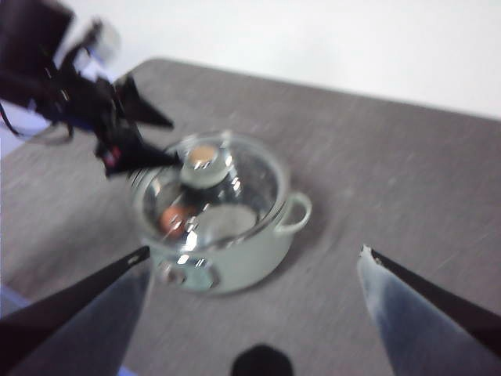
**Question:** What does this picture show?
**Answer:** A black robotic gripper reaches over a pale, shiny-lined pot with a few items inside, standing on a grey surface.

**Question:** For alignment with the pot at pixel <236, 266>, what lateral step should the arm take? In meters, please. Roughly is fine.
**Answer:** Left by 0.03 metres.

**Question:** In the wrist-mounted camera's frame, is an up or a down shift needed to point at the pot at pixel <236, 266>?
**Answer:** Down.

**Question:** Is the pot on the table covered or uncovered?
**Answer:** Uncovered

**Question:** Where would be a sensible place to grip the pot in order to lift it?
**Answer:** By its side handles

